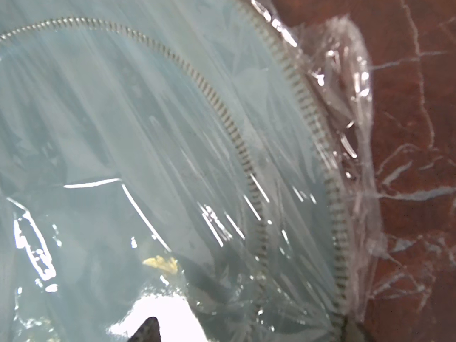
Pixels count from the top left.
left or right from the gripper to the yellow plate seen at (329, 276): Can't see any yellow plate
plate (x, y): (97, 107)
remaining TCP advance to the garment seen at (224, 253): No garment in this image
